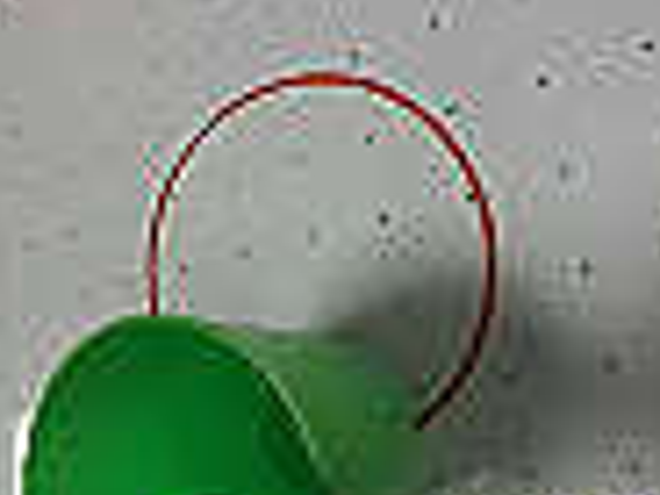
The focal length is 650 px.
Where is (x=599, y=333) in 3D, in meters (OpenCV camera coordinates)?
(0.069, 0.022, 0.164)

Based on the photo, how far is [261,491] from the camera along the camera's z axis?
0.194 m

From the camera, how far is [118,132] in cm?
24.9

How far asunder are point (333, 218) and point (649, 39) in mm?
99

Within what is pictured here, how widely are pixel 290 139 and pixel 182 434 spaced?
0.097 metres

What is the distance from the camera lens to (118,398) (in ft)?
0.517

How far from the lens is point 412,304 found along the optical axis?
7.46 inches

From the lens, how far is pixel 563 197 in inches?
6.69

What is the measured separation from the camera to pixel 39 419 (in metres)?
0.143

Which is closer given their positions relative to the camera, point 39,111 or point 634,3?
point 634,3

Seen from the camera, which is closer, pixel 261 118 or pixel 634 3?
pixel 634 3

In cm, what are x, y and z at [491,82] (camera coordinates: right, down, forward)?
(4.5, -4.6, 18.1)

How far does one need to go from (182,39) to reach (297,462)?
0.153 metres

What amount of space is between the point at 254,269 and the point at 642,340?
118mm

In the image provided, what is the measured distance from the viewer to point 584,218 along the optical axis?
167mm

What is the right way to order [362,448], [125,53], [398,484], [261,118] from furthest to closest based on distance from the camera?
[125,53] → [261,118] → [398,484] → [362,448]

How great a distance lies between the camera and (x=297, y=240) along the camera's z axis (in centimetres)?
20.9

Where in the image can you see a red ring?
(326, 240)
